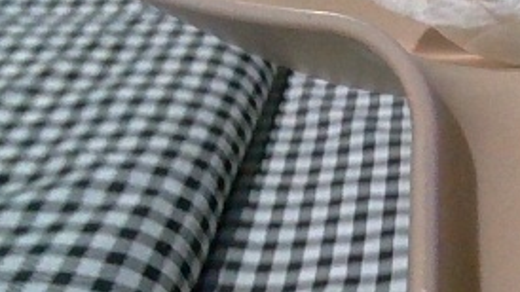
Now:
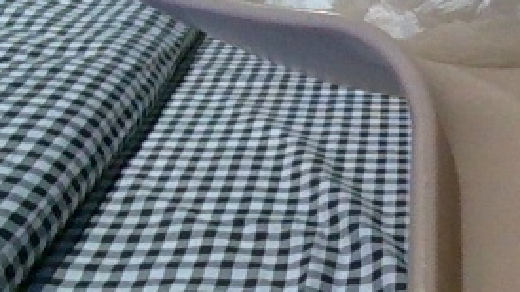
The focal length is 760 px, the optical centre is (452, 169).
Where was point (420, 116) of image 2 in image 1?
moved
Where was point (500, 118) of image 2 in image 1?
moved
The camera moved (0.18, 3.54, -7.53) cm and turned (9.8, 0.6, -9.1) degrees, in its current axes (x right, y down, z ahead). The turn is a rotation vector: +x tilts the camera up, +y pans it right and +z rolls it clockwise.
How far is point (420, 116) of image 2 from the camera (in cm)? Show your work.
Same point in image 1: it moved, so can't triangulate
Depth ≈ 8.7 cm
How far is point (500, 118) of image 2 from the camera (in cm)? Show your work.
Same point in image 1: it moved, so can't triangulate
Depth ≈ 9.7 cm
